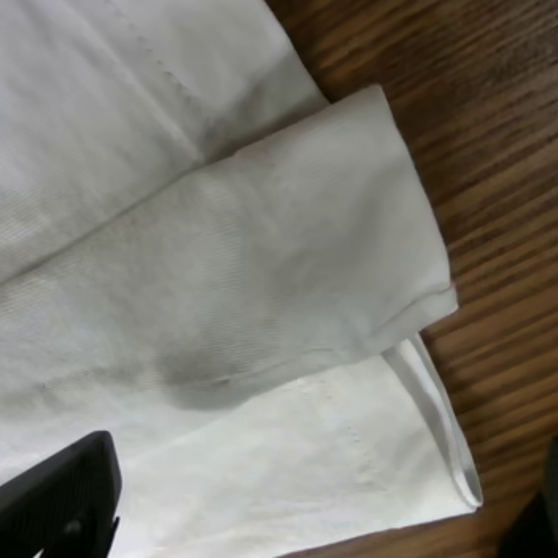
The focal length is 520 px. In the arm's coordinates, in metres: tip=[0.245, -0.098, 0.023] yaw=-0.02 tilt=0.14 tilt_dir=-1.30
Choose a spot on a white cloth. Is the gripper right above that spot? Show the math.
White cloth: at (113, 280)
Going straight down, the gripper lands at: (337, 337)
Offset right in the image ≈ -0.046 m
Offset up in the image ≈ 0.022 m
Image right, in the arm's axes = (cos(yaw), sin(yaw)) = (cos(-0.02), sin(-0.02)) = (1.000, -0.020)
Image up, in the arm's axes = (-sin(yaw), cos(yaw)) = (0.020, 1.000)
Move = offset right × image right + offset up × image up = -0.046 × (1.000, -0.020) + 0.022 × (0.020, 1.000) = (-0.046, 0.023) m
Goal = tip + move = (0.245, -0.098) + (-0.046, 0.023) = (0.199, -0.075) m
Distance to move = √((-0.046)² + 0.023²) = 0.051 m
Lined up (within 0.02 m)? 0.051 ≥ 0.02, so no
